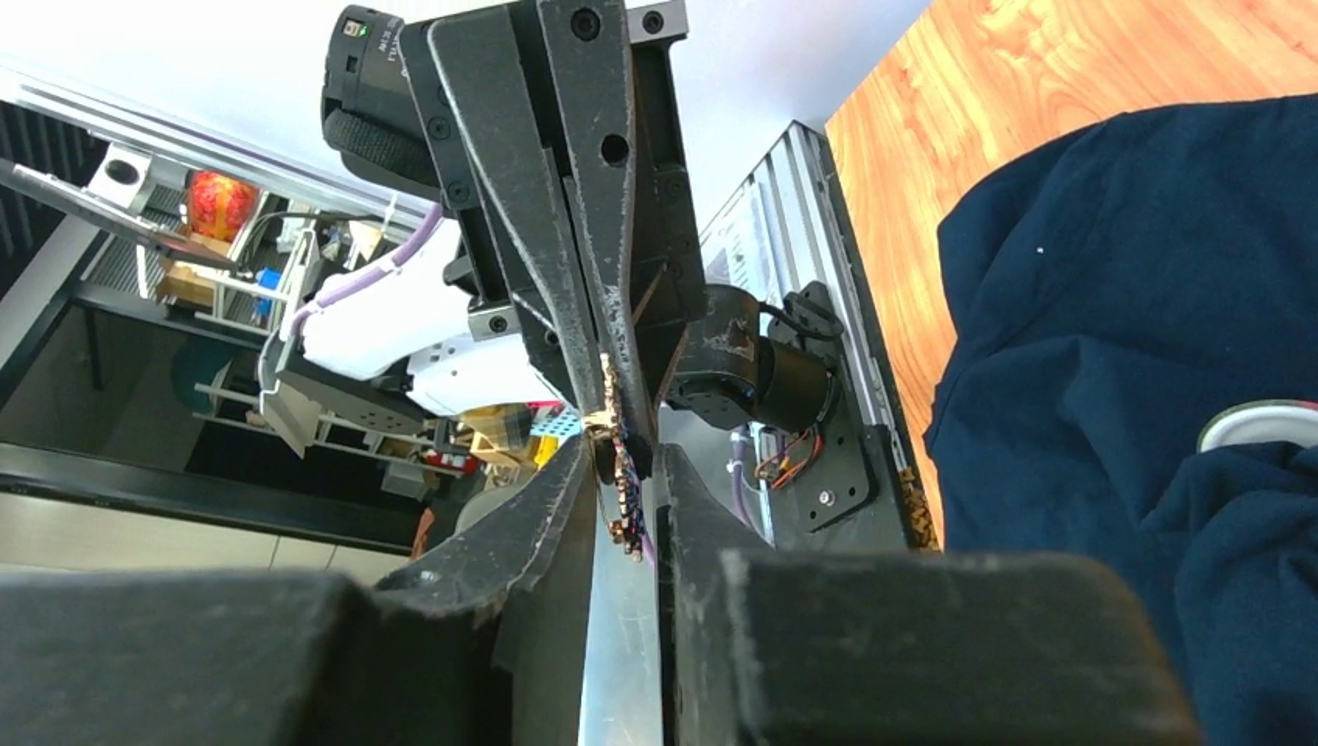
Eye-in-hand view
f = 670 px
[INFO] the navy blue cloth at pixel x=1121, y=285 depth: 13 inches.
